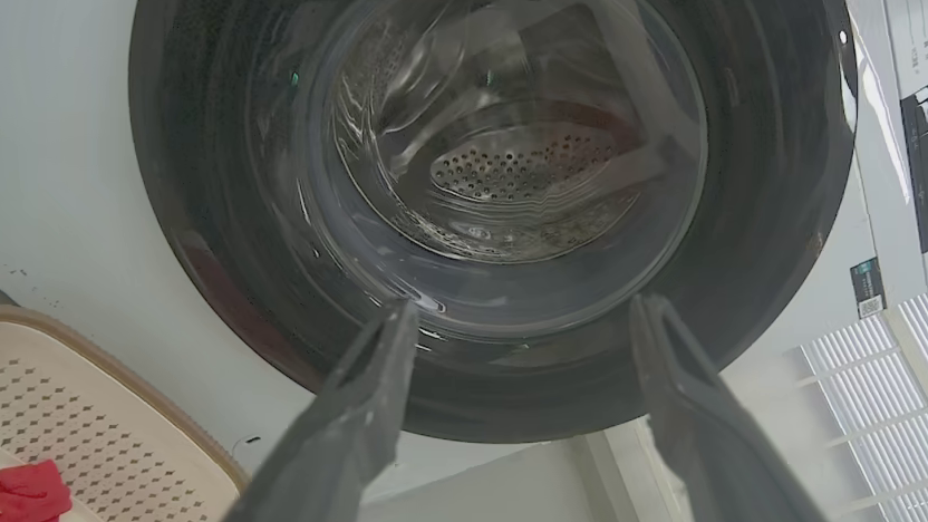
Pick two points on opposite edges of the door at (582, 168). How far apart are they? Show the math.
Actual span ≈ 49.5 cm
Opposite edges: (141, 168), (848, 168)
Apparent span = 848 - 141 = 707 px
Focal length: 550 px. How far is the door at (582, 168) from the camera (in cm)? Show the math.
Depth = focal length · actual span / apparent span = 550 · 49.5 / 707 = 38.5 cm
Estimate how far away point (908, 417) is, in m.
1.720
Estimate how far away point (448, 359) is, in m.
0.488
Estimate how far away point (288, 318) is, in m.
0.443
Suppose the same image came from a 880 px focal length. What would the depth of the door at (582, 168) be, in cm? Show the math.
Depth = focal length · actual span / apparent span = 880 · 49.5 / 707 = 61.6 cm
